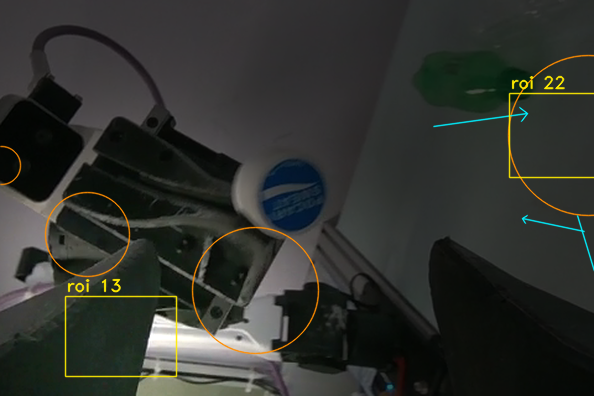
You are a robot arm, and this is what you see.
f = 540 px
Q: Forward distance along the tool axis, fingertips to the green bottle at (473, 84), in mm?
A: About 318 millimeters, forward only.
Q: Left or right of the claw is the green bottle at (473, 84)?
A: The green bottle at (473, 84)? right.
